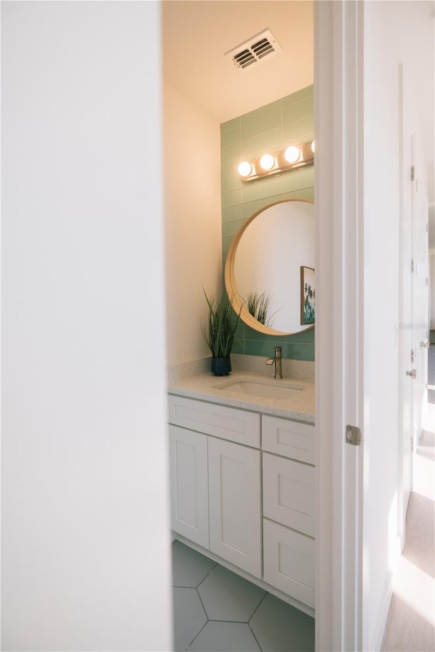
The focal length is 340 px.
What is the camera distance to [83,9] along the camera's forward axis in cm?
23

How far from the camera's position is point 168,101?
192 centimetres

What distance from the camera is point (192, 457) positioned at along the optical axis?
1.73 meters

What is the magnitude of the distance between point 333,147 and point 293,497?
128 cm

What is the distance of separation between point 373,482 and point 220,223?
5.87ft

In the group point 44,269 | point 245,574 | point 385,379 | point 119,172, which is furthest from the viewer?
point 245,574

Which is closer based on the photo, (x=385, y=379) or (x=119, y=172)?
(x=119, y=172)

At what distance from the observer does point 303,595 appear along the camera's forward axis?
4.51ft

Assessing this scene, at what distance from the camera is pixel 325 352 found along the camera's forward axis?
1021 millimetres

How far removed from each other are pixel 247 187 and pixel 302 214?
44 centimetres

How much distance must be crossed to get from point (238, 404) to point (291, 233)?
3.64 feet

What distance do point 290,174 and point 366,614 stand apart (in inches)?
79.9

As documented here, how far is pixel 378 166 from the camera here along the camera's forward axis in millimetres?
1139

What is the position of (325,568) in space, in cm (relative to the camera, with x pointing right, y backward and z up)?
(33, -105, -75)

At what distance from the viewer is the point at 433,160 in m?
3.17

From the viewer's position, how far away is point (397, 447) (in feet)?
5.48

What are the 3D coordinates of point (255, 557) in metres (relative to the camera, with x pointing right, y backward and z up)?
(0.17, -1.51, -1.03)

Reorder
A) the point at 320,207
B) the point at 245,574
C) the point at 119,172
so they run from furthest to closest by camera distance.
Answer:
the point at 245,574, the point at 320,207, the point at 119,172

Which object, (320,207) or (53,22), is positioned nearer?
(53,22)

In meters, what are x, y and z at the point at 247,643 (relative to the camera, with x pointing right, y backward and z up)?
(0.11, -1.29, -1.21)

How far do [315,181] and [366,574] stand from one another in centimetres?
119

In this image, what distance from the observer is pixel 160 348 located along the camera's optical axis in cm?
28

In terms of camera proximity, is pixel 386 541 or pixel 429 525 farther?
pixel 429 525
